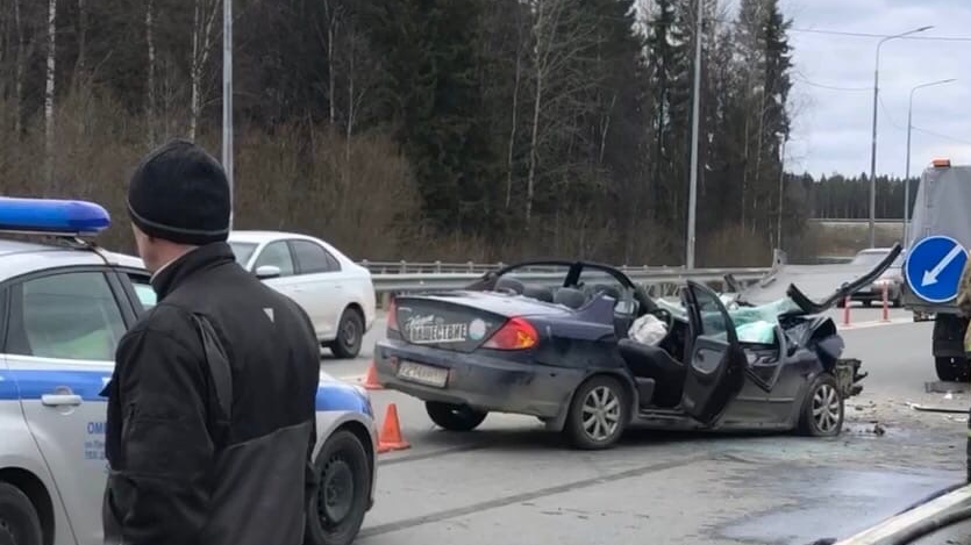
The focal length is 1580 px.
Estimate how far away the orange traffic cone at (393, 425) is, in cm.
1242.2
